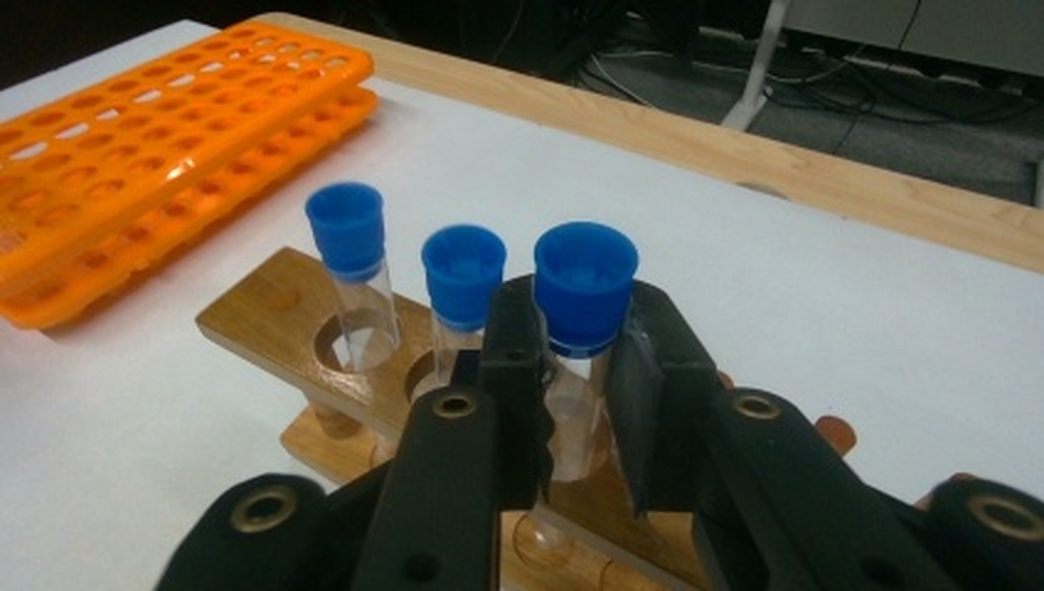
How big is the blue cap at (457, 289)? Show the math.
True size ≈ 2.1 cm
Opposite edges: (450, 327), (469, 225)
Size in the image = √((469 - 450)² + (327 - 225)²) = 104 px
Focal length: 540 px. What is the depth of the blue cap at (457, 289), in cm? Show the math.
Depth = focal length × true size / size in the image = 540 × 2.1 / 104 = 10.9 cm
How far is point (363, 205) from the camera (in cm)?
12.0
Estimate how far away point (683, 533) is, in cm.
10.6
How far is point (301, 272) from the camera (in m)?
0.159
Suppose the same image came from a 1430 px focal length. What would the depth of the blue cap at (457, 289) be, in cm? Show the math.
Depth = focal length × true size / size in the image = 1430 × 2.1 / 104 = 28.9 cm
